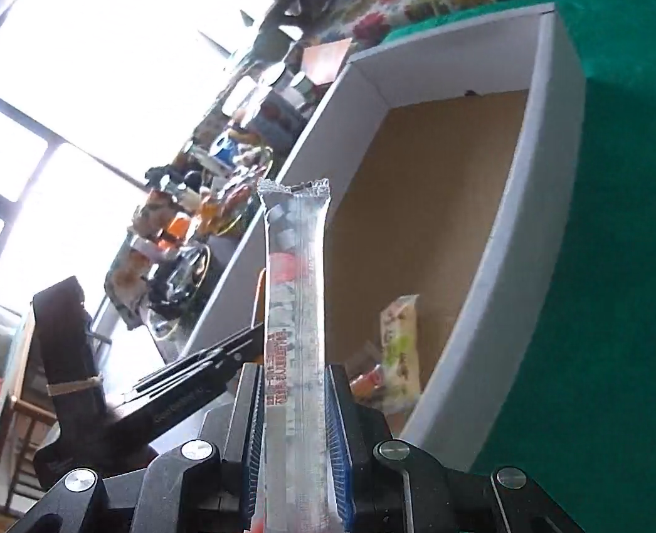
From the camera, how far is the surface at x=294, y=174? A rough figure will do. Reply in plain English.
Relative to the camera, the surface at x=294, y=174 sits at a depth of 48 cm.
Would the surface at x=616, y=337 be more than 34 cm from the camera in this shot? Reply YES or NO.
NO.
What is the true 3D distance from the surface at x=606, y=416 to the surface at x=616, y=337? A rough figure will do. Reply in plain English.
The surface at x=606, y=416 and the surface at x=616, y=337 are 6 cm apart.
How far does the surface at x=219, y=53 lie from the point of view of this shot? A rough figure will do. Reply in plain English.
From the viewpoint of this photo, the surface at x=219, y=53 is 228 cm away.
